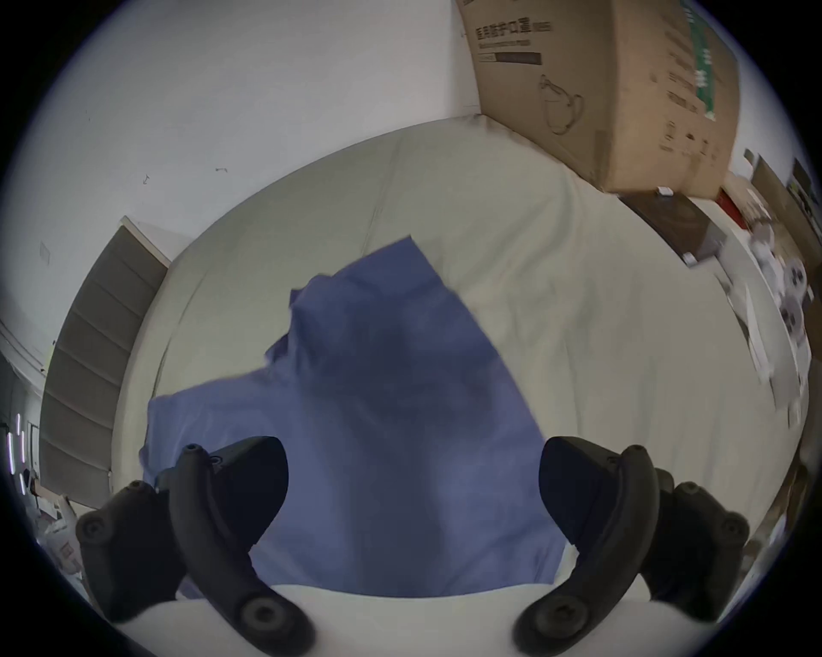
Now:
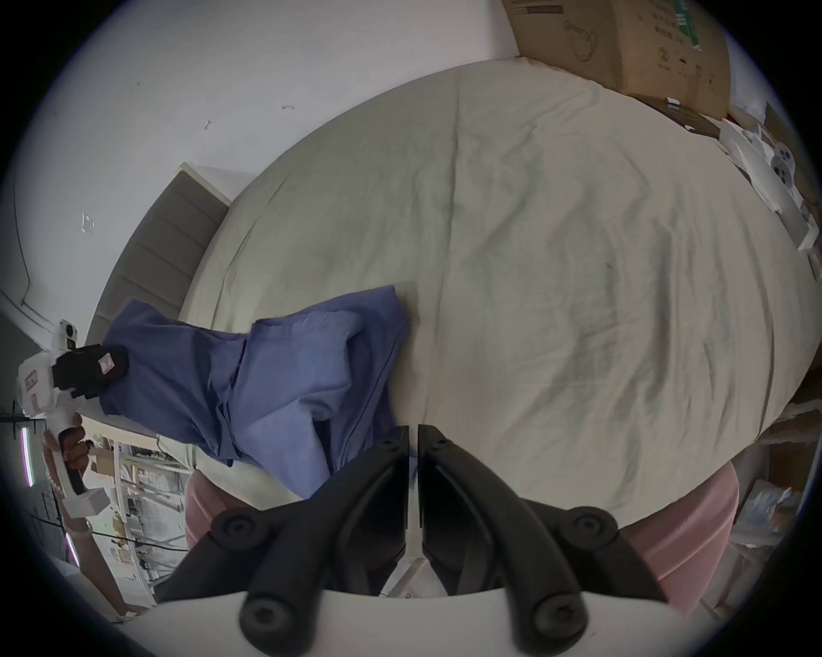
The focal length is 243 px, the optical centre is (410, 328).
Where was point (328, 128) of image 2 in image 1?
[256, 202]
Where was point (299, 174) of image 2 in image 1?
[209, 286]
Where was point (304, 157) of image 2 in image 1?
[221, 250]
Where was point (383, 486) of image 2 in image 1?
on the gripper
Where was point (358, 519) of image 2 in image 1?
on the gripper
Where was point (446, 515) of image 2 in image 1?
on the gripper
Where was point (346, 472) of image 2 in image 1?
on the gripper
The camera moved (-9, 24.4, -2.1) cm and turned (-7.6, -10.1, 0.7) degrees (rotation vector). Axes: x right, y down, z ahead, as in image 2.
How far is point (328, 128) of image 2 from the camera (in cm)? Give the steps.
Same point in image 1: (256, 202)
Lens distortion: too large to triangulate
Depth by eye ≈ 64.4 cm
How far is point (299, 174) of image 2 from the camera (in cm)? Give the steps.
Same point in image 1: (209, 286)
Lens distortion: too large to triangulate
Depth by eye ≈ 49.5 cm
